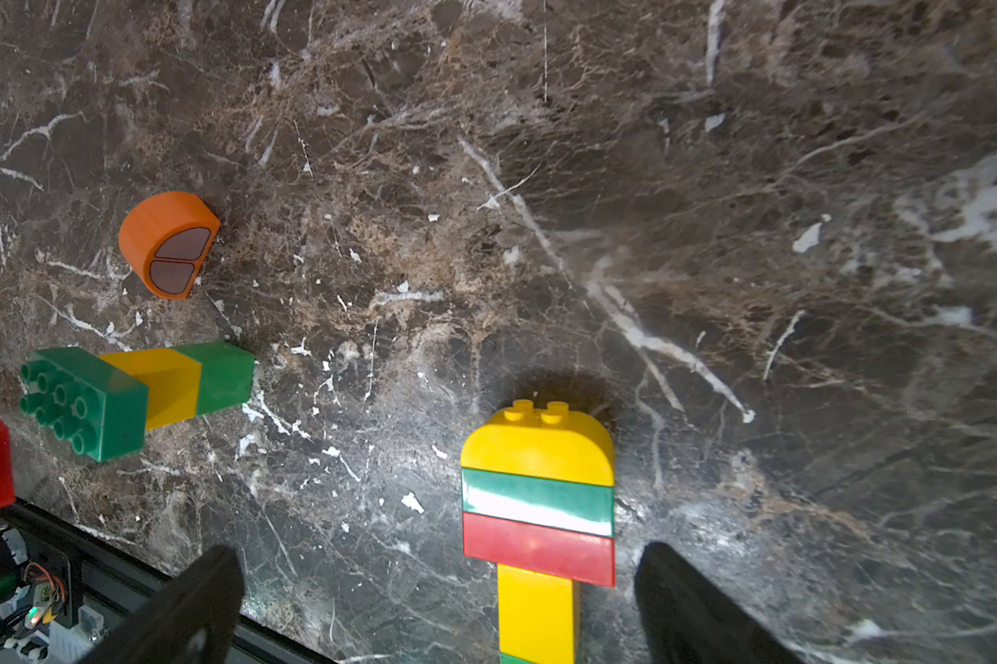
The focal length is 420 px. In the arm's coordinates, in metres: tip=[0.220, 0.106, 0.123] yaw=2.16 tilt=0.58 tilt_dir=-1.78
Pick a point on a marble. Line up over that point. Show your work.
Marble: at (660, 195)
Where the gripper would land: (525, 449)
Gap right in the image ≈ 0.047 m
Gap up in the image ≈ 0.100 m
Image right, in the arm's axes = (cos(yaw), sin(yaw)) = (cos(2.16), sin(2.16)) = (-0.556, 0.831)
Image up, in the arm's axes = (-sin(yaw), cos(yaw)) = (-0.831, -0.556)
Move = gap right · image right + gap up · image up = 0.047 · (-0.556, 0.831) + 0.100 · (-0.831, -0.556) = (-0.109, -0.017) m
New position = tip + move = (0.220, 0.106) + (-0.109, -0.017) = (0.111, 0.089) m
Distance to move = √((-0.109)² + (-0.017)²) = 0.110 m
Lined up before moving (within 0.02 m)? 0.110 ≥ 0.02, so no
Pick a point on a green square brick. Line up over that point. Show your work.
Green square brick: at (228, 364)
Where the gripper would land: (525, 449)
Gap right in the image ≈ -0.186 m
Gap up in the image ≈ 0.020 m
Image right, in the arm's axes = (cos(yaw), sin(yaw)) = (cos(2.16), sin(2.16)) = (-0.556, 0.831)
Image up, in the arm's axes = (-sin(yaw), cos(yaw)) = (-0.831, -0.556)
Move = gap right · image right + gap up · image up = -0.186 · (-0.556, 0.831) + 0.020 · (-0.831, -0.556) = (0.087, -0.166) m
New position = tip + move = (0.220, 0.106) + (0.087, -0.166) = (0.307, -0.060) m
Distance to move = √(0.087² + (-0.166)²) = 0.187 m
Lined up before moving (within 0.02 m)? 0.187 ≥ 0.02, so no
